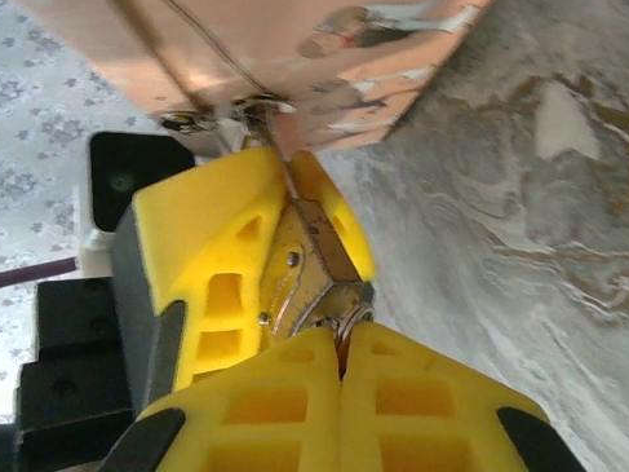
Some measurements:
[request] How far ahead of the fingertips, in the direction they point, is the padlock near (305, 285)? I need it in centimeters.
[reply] 1.1cm
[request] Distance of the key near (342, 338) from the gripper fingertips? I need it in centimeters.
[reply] 1.0cm
